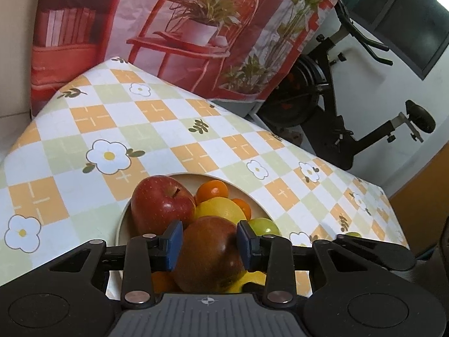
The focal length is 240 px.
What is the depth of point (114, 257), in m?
0.09
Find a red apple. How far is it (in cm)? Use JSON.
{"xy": [160, 200], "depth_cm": 19.4}
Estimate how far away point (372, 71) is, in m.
1.18
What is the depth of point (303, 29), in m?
1.00
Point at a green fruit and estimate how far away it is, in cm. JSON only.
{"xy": [262, 226], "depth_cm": 24.6}
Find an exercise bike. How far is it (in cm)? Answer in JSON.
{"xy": [293, 105], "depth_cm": 135.8}
